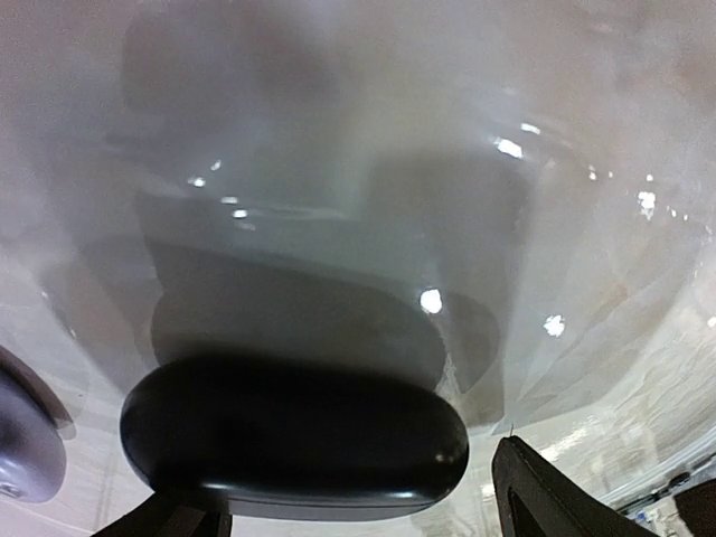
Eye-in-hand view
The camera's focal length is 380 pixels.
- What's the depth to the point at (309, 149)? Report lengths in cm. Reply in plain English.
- In this image, the depth of the point at (309, 149) is roughly 4.1 centimeters.
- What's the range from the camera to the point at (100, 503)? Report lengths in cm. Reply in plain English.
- From the viewpoint of this photo, the point at (100, 503) is 16.4 centimeters away.
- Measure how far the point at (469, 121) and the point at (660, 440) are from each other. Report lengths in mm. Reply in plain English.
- The vector from the point at (469, 121) to the point at (660, 440) has a length of 254 millimeters.
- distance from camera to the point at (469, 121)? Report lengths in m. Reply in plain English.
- Looking through the camera, the point at (469, 121) is about 0.040 meters away.
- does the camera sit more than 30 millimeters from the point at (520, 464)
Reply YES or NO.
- YES
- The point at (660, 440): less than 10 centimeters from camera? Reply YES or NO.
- NO
